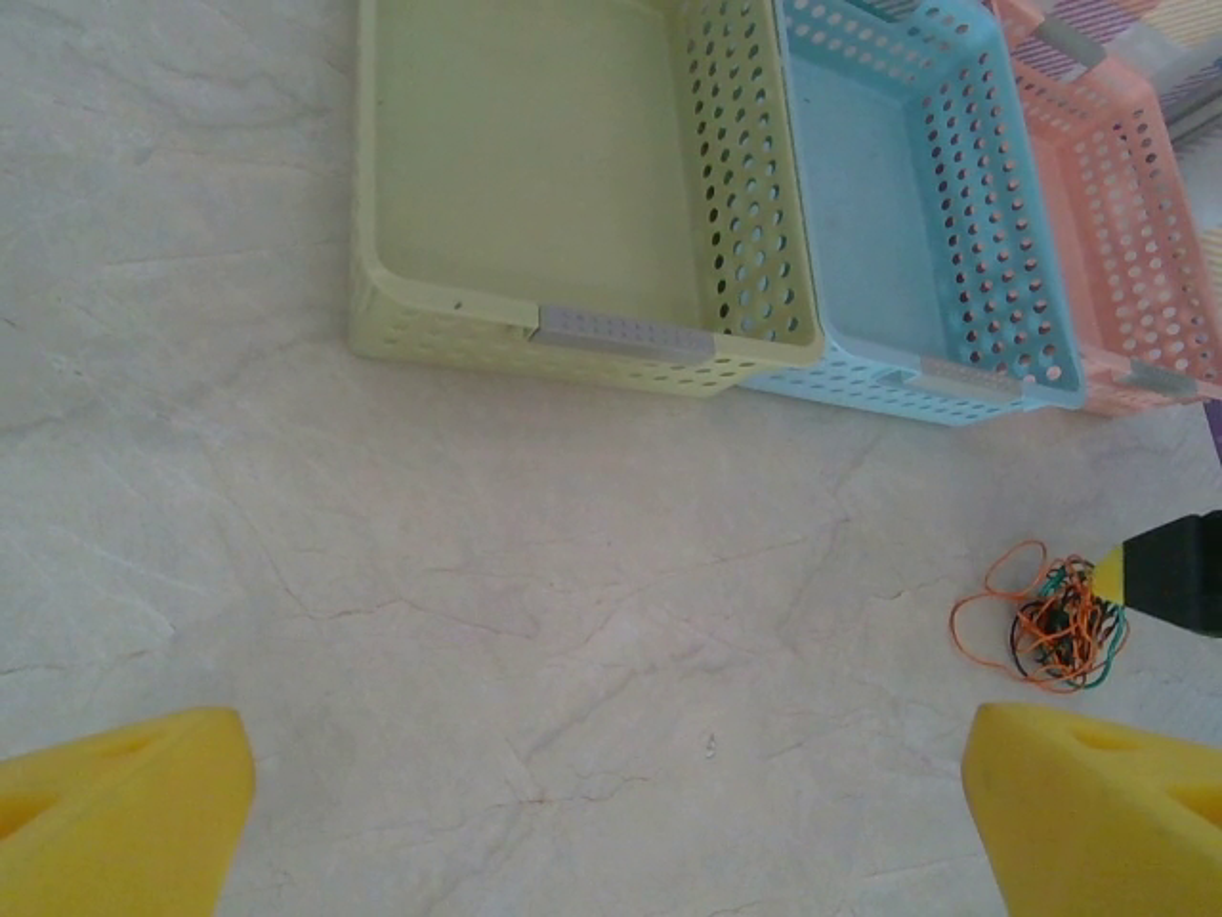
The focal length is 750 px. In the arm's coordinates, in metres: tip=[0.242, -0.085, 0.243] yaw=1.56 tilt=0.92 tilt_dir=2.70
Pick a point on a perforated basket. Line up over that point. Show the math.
Perforated basket: at (579, 209)
Going straight down, the gripper lands at: (318, 741)
Offset right in the picture: about 0.102 m
Offset up in the picture: about 0.269 m
Picture right, in the arm's axes = (cos(yaw), sin(yaw)) = (cos(1.56), sin(1.56)) = (0.011, 1.000)
Picture up, in the arm's axes = (-sin(yaw), cos(yaw)) = (-1.000, 0.011)
Move = offset right * picture right + offset up * picture up = 0.102 * (0.011, 1.000) + 0.269 * (-1.000, 0.011) = (-0.268, 0.105) m
Goal = tip + move = (0.242, -0.085) + (-0.268, 0.105) = (-0.026, 0.020) m
Distance to move = sqrt((-0.268)^2 + 0.105^2) = 0.288 m
Lined up before the move (within 0.02 m)? 0.288 >= 0.02, so no
